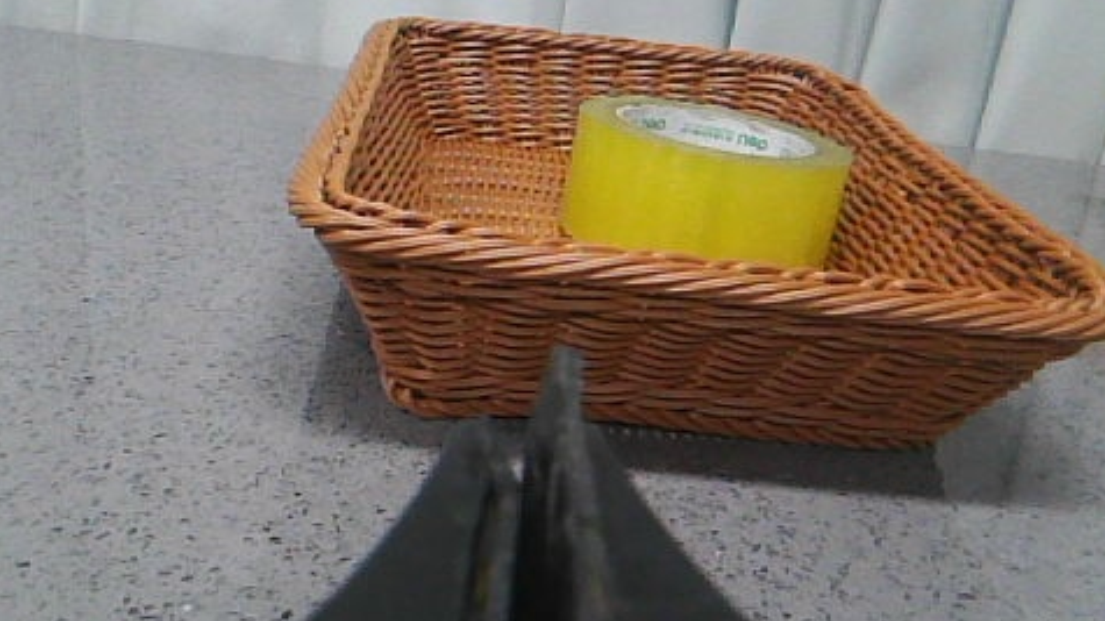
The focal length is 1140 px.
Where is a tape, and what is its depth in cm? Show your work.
Pixel: (678, 177)
Edge pixels: (571, 163), (841, 201)
Size in the image = √((841 − 571)² + (201 − 163)²) = 273 px
Actual size ≈ 10.5 cm
Depth = focal length × actual size ÷ size in the image = 1140 × 10.5 ÷ 273 = 43.8 cm
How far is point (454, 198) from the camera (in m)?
0.514
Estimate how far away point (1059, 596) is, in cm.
29.6
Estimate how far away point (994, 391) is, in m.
0.333
